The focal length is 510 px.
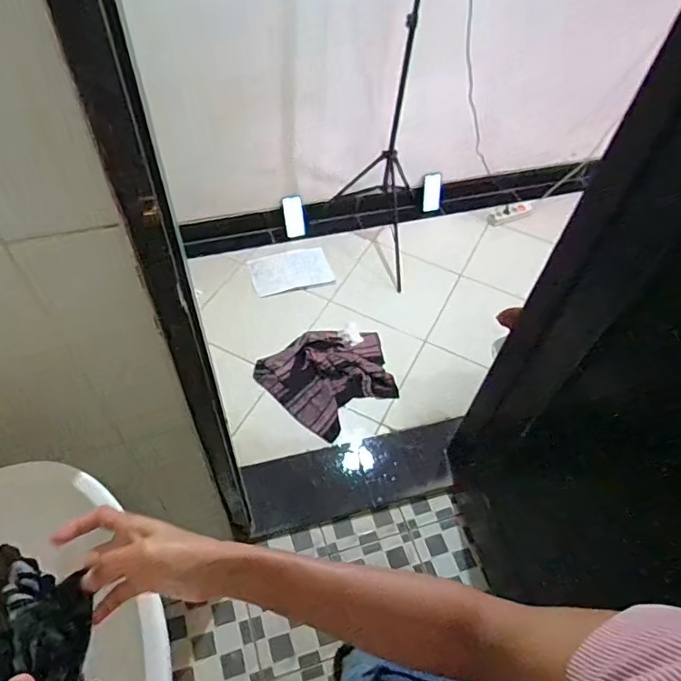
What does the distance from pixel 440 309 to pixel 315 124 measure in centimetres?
94.0

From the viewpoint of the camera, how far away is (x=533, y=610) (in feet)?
1.140

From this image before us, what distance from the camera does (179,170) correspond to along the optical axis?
226.1 cm

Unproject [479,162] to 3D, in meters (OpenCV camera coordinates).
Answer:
(0.640, -0.811, 2.422)

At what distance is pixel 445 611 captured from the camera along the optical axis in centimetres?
36.8

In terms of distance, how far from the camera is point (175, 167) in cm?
224.8

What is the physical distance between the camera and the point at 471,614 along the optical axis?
14.23 inches

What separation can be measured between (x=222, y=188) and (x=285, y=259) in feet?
1.491

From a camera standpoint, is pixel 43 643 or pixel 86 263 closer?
pixel 43 643

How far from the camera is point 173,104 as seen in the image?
207.7 cm

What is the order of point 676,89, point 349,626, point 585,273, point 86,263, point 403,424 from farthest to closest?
point 403,424
point 585,273
point 676,89
point 86,263
point 349,626

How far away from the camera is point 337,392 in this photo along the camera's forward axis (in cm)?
182.4

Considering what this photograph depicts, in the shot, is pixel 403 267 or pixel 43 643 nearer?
pixel 43 643

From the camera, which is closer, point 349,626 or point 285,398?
point 349,626

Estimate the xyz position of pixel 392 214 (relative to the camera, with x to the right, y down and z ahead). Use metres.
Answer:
(0.229, -0.553, 2.318)

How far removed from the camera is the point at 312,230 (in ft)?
7.993

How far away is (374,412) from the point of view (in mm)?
1809

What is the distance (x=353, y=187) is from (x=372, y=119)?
1.001 ft

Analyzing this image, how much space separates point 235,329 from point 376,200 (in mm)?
847

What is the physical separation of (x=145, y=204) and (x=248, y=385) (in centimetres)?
133.3

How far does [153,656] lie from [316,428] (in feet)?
4.222

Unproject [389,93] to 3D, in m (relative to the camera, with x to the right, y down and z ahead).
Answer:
(0.180, -0.908, 1.963)

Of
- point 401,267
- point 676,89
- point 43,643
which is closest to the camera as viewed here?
point 43,643
